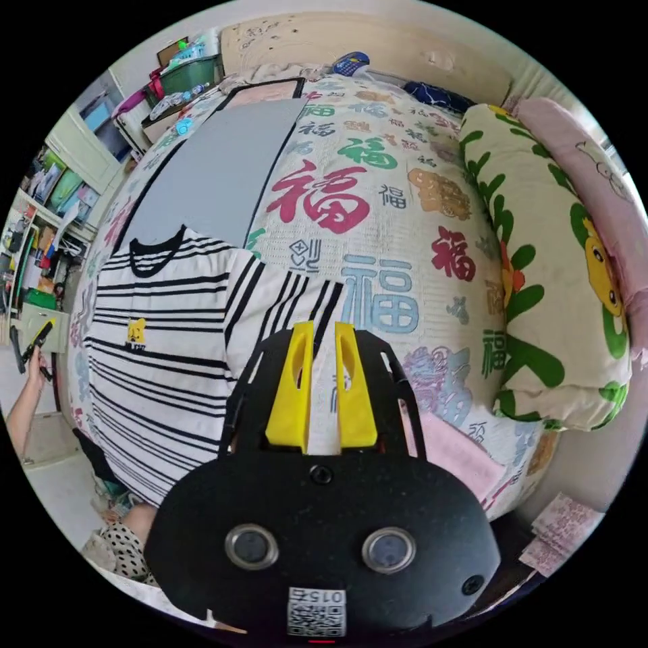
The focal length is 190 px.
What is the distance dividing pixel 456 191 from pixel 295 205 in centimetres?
55.3

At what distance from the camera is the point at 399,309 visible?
0.391 meters

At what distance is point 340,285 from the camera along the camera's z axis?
1.287ft

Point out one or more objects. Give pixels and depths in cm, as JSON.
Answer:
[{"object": "bed cover", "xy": [377, 202], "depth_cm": 42.2}]

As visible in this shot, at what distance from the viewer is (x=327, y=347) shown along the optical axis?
37.9 centimetres

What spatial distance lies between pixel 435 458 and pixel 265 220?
64.1cm

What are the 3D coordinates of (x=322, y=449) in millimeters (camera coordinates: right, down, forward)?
(-4, 250, 360)

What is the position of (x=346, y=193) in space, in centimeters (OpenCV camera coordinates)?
(5.8, -35.7, 41.9)

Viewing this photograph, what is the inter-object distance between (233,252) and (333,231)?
9.34 inches

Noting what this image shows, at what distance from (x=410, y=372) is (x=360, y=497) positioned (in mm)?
375

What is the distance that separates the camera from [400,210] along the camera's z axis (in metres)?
0.423

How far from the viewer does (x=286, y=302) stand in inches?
15.12

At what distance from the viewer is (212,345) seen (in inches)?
14.45

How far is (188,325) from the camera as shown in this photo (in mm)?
368

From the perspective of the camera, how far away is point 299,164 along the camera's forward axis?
0.433m
